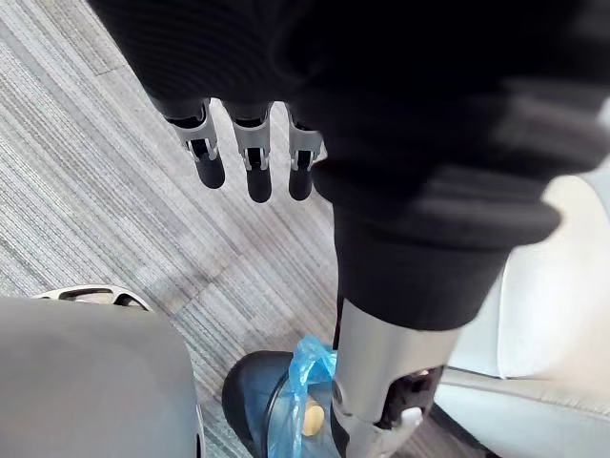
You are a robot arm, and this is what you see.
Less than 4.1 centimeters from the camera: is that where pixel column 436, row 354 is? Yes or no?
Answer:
no
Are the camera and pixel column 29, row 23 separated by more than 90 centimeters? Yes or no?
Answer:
no
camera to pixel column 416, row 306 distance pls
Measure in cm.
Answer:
6.8 centimeters
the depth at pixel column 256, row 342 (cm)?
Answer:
57.6 centimeters
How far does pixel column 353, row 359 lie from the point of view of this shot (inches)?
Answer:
3.2 inches
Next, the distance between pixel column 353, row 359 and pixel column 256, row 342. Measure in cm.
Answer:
53.7 centimeters
